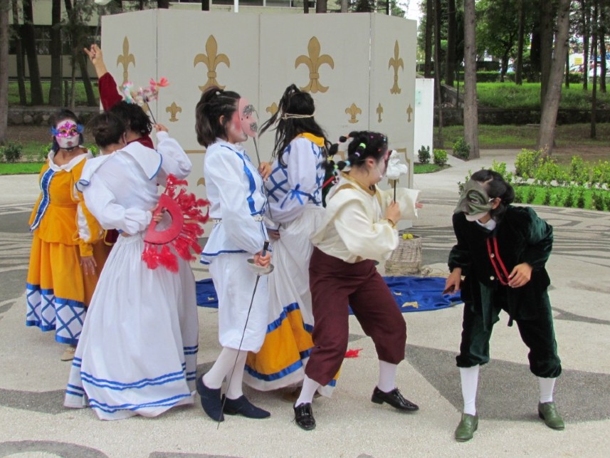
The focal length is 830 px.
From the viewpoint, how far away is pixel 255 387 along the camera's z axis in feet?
15.7

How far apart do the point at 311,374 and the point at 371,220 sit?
34.3 inches

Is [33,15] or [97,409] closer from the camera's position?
[97,409]

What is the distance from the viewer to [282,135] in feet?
16.3

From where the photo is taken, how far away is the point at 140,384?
14.9ft

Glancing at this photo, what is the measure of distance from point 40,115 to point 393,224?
32054 millimetres

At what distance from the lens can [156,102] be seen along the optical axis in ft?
32.3

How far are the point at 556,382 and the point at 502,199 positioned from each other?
1538 millimetres

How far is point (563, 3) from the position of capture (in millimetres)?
24314

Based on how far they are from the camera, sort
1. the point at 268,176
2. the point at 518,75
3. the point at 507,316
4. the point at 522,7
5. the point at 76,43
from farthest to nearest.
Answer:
the point at 518,75, the point at 522,7, the point at 76,43, the point at 507,316, the point at 268,176

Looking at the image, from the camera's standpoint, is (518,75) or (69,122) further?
(518,75)

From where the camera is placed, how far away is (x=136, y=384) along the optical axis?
454cm

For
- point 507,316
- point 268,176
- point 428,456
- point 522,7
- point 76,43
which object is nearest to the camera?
point 428,456

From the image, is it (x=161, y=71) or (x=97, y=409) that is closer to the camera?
(x=97, y=409)

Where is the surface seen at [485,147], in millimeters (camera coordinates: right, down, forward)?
(6778, -3072, 31622)

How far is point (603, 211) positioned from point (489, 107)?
28525 mm

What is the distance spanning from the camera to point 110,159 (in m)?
4.59

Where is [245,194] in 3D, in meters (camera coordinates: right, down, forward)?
(-0.31, -0.18, 4.31)

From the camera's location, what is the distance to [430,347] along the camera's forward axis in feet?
19.5

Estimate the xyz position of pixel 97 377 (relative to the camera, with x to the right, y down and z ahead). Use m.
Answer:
(-1.13, 0.81, 4.51)

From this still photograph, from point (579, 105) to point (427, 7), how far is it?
8921 millimetres

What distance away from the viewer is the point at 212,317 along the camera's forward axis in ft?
22.0

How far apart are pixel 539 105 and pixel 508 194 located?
39.3 m
